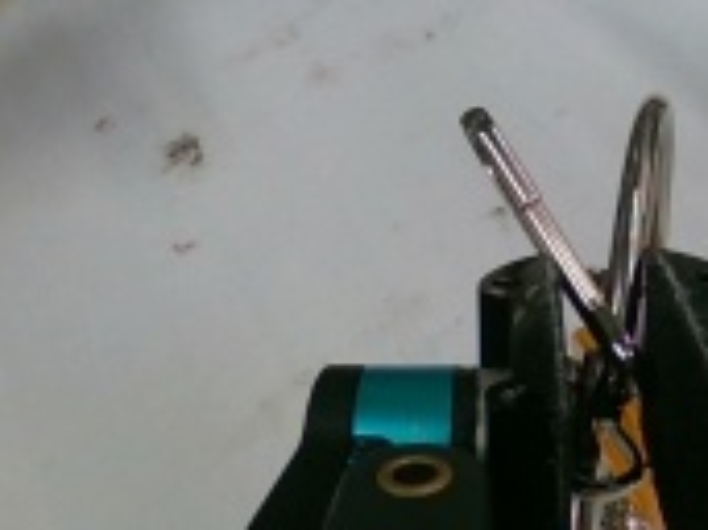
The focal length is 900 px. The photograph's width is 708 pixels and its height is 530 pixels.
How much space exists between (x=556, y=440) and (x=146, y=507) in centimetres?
28.6

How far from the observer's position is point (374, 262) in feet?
1.21

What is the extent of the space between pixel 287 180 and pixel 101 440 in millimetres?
132

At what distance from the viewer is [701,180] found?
0.34 metres

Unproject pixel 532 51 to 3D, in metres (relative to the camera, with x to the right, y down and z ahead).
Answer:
(0.082, -0.098, 0.409)

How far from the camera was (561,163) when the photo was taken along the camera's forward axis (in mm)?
368

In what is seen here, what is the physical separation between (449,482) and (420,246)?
300 mm

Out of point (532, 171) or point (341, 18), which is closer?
point (532, 171)

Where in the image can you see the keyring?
(623, 345)

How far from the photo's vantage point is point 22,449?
14.54 inches

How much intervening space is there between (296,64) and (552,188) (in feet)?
0.50

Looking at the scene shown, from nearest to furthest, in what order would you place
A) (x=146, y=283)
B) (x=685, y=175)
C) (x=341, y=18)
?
1. (x=685, y=175)
2. (x=146, y=283)
3. (x=341, y=18)

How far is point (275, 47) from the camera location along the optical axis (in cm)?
46.1

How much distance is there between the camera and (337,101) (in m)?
0.43

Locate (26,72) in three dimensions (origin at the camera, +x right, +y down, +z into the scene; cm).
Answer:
(-16.6, -9.9, 50.5)

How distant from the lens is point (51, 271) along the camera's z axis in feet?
1.37

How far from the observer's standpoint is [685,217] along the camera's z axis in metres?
0.34
